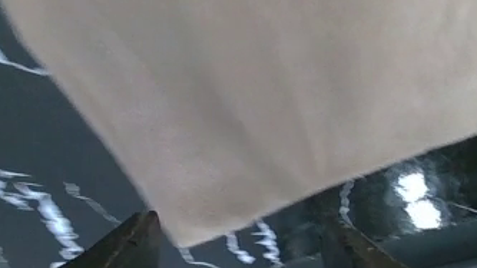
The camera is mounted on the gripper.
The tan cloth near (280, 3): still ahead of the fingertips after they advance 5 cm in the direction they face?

no

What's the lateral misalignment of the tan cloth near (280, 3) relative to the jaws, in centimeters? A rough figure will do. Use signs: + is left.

-1

